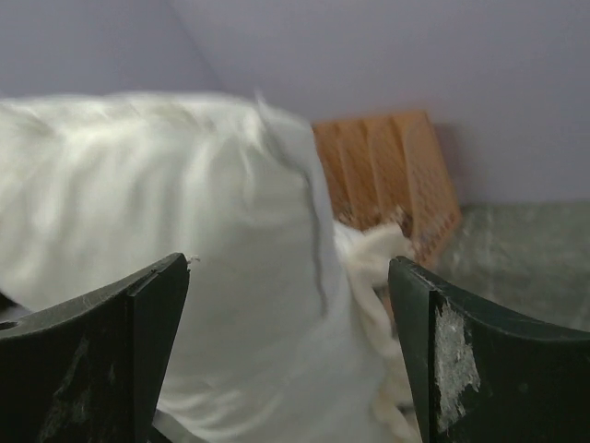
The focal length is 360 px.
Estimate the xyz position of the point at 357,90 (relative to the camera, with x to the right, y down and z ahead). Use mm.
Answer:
(117, -271, 768)

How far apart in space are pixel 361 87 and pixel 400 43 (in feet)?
0.41

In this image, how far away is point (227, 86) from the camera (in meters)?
0.95

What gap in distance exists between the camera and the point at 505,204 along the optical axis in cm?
76.5

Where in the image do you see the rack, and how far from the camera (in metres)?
(387, 166), 0.796 metres

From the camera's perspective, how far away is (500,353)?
7.0cm

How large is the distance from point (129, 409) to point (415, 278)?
3.55 inches

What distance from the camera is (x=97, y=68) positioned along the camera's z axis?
0.75 metres

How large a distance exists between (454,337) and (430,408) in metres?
0.03

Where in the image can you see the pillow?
(138, 231)

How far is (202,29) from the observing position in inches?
33.79

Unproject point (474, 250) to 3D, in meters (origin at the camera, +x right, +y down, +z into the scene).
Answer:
(0.340, 0.063, 0.712)

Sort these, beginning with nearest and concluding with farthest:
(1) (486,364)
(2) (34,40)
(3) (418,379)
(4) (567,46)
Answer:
(1) (486,364) → (3) (418,379) → (4) (567,46) → (2) (34,40)

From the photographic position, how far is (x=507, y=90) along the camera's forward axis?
61.2 centimetres

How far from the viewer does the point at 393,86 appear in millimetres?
717

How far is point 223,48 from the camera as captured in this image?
0.87 metres

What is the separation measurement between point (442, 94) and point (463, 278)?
0.35 m

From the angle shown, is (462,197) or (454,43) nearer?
(454,43)

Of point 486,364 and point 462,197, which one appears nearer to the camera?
point 486,364
